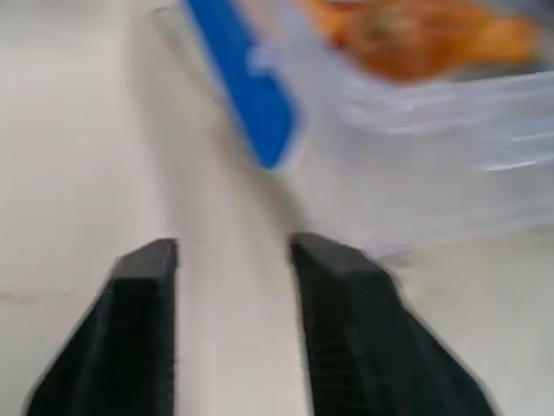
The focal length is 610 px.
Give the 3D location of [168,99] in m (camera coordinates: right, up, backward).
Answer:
(-0.052, 0.052, -0.286)

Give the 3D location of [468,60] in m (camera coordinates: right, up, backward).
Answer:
(0.079, 0.061, -0.263)

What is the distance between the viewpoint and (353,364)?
67 mm

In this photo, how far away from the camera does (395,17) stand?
0.253 meters

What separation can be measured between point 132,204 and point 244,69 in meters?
0.076

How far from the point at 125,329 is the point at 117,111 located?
0.226m

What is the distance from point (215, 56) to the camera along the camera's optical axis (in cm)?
21.7

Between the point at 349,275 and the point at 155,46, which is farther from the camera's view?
the point at 155,46

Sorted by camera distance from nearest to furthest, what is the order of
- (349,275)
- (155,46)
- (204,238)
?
(349,275) < (204,238) < (155,46)

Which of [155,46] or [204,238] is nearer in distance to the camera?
[204,238]

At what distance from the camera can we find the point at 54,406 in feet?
0.205

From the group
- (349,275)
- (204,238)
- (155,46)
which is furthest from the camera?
(155,46)

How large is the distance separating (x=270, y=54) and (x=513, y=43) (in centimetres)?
13.0

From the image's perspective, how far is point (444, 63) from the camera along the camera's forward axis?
0.847ft

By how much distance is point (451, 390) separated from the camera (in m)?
0.065

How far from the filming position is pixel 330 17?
269 millimetres

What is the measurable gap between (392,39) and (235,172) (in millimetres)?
83

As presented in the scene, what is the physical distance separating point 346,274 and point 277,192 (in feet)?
0.560

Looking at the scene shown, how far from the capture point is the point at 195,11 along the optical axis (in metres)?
0.234

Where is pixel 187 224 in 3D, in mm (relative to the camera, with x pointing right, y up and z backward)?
(-35, -7, -234)

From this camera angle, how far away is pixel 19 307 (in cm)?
20.5
